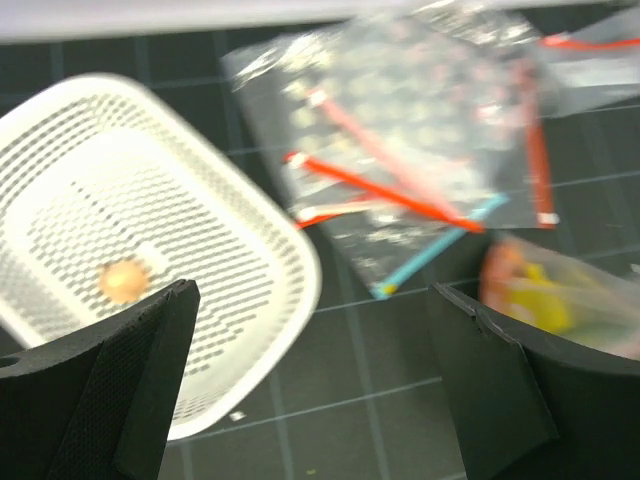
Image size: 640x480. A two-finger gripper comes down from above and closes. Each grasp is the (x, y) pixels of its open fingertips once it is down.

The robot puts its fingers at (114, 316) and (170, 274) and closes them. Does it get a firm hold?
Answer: No

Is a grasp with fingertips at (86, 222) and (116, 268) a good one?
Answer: No

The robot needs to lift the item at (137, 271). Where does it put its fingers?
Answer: [[115, 312], [140, 255]]

